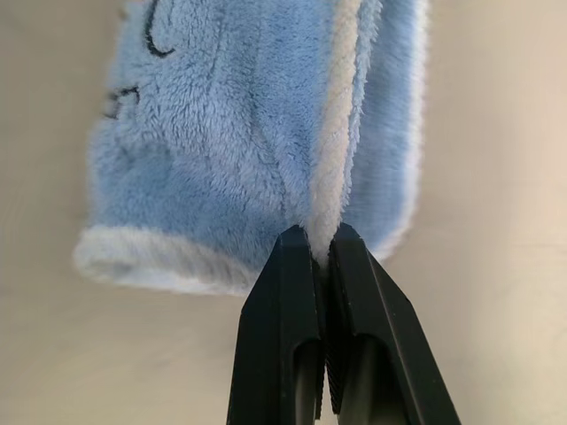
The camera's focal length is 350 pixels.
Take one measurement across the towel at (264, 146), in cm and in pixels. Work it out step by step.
Real size ≈ 10.8 cm
Opposite edges: (89, 146), (418, 146)
Apparent size = 418 − 89 = 329 px
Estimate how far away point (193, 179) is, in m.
0.098
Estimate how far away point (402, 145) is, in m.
0.120
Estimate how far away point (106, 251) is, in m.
0.091
